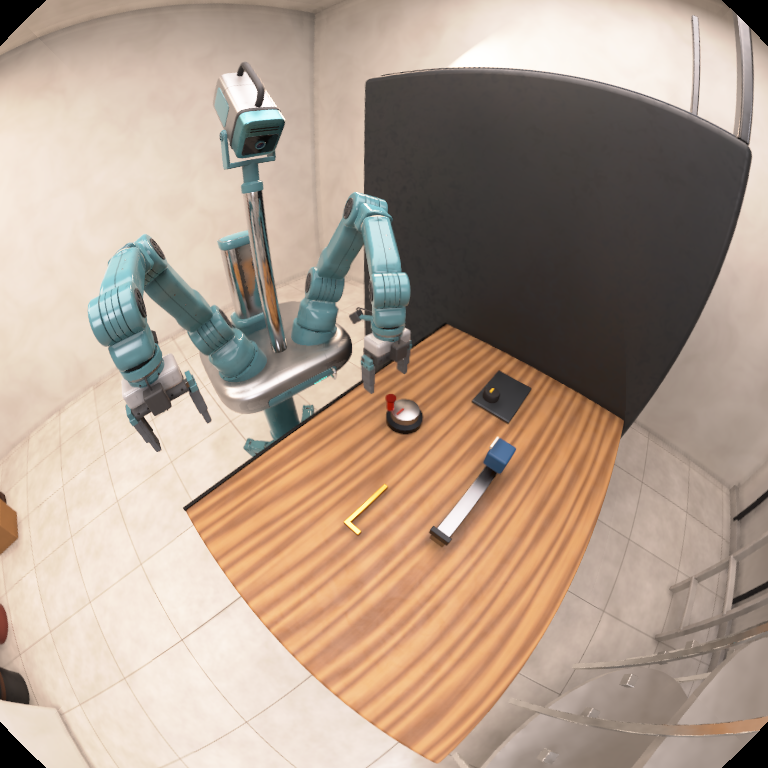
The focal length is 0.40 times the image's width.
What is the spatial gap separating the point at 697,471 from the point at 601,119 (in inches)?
107.45

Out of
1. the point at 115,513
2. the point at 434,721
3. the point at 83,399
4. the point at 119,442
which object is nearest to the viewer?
the point at 434,721

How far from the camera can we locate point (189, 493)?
1.491m

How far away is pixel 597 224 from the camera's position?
2.032 ft

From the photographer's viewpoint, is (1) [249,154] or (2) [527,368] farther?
(2) [527,368]

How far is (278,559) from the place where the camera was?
542 millimetres

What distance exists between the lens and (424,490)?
678 mm

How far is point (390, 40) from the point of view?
57.03 inches

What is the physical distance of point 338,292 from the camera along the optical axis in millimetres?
934

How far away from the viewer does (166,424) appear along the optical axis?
1848mm

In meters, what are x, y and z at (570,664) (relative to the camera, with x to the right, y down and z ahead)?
(0.889, 1.337, 0.831)

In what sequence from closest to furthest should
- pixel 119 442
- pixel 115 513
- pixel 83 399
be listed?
pixel 115 513 → pixel 119 442 → pixel 83 399

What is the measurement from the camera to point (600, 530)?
53.23 inches

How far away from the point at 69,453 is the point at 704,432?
510.0cm

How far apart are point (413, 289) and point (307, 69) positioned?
10.546ft

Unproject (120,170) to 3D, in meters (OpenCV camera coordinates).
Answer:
(-2.185, -1.771, 1.430)

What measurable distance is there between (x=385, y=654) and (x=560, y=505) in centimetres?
52.4

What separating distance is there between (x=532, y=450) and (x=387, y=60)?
10.268ft

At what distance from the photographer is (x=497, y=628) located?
1.438ft

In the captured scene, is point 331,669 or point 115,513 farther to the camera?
point 115,513

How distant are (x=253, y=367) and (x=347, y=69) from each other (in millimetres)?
3167

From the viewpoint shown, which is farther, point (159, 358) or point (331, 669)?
point (331, 669)

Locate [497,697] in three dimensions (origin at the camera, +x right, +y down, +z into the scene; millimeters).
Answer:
(210, 579, 328)
